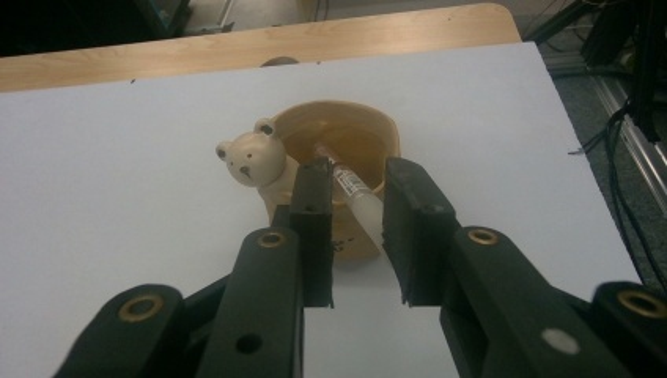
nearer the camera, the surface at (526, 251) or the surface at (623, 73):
The surface at (526, 251)
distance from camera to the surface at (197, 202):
26.6 cm
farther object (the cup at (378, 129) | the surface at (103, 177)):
The surface at (103, 177)
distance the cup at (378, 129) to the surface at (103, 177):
25.0 cm
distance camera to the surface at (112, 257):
25.0 cm
